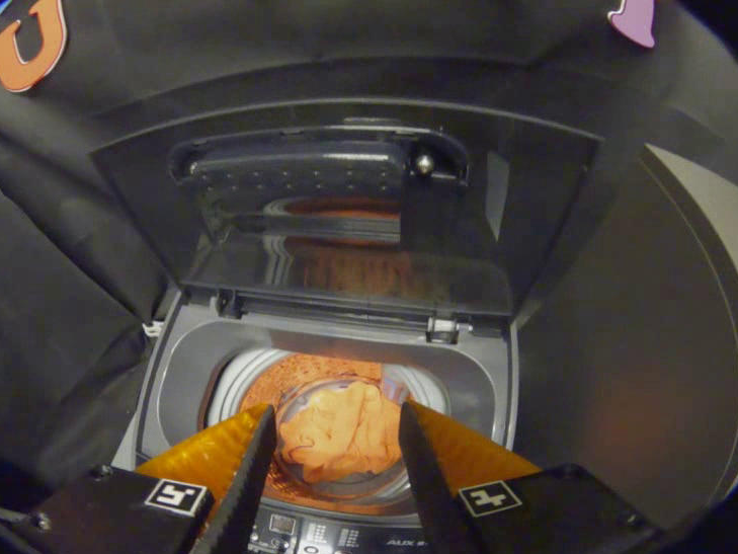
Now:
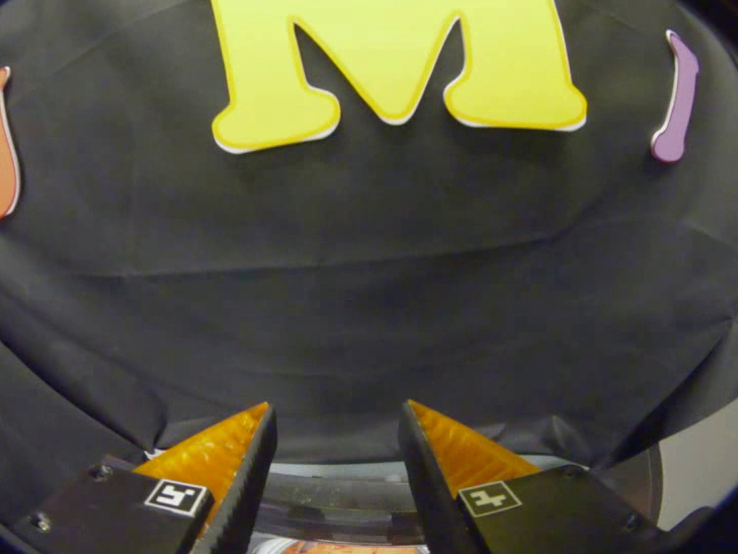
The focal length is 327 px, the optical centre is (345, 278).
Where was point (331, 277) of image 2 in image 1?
[325, 75]
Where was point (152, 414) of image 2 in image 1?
[152, 273]
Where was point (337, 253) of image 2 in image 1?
[330, 53]
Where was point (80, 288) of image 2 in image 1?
[100, 125]
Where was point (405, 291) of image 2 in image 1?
[391, 91]
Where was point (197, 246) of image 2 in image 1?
[214, 57]
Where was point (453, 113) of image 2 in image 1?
out of view
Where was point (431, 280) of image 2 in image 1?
[414, 82]
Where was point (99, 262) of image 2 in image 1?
[124, 92]
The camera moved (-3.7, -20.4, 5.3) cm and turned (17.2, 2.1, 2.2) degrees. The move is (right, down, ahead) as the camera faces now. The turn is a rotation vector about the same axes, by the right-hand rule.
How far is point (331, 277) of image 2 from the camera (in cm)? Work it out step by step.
In image 1: (325, 75)
Lens distortion: too large to triangulate
Depth ≈ 40.7 cm
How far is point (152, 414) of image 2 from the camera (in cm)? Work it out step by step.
In image 1: (152, 273)
Lens distortion: too large to triangulate
Depth ≈ 80.9 cm
